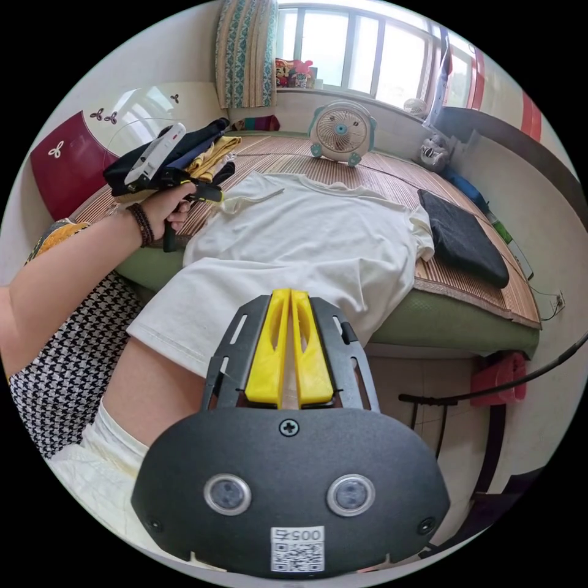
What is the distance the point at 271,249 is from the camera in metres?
0.312

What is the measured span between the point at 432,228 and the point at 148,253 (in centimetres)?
71.0

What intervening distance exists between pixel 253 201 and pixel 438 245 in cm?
45.1

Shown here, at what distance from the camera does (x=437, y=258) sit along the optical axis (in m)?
0.328

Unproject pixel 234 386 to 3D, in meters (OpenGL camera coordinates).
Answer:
(-0.024, -0.036, -0.060)

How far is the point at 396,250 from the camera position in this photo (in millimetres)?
316

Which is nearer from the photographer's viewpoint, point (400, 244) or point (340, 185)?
point (400, 244)

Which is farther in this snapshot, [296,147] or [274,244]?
[296,147]

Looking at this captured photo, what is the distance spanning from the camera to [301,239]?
1.079 feet

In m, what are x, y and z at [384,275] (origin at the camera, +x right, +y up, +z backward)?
(0.152, 0.037, -0.270)

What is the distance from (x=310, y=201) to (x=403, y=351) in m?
0.669

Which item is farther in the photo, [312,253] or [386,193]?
[386,193]

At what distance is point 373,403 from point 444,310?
1.186 feet

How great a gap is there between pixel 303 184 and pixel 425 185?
0.759 m

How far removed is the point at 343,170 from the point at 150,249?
73.0 centimetres

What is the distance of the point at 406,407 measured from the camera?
575mm

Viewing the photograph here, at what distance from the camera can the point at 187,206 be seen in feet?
0.776

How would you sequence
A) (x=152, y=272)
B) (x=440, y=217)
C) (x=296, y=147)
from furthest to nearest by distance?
(x=296, y=147), (x=440, y=217), (x=152, y=272)

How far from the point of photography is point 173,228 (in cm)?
24.2

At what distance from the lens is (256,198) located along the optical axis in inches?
15.32

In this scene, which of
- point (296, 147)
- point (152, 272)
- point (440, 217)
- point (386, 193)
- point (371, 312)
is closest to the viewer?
point (371, 312)

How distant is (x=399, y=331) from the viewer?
31.1cm

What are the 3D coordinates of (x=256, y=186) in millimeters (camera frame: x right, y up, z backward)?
(-109, 309, -417)
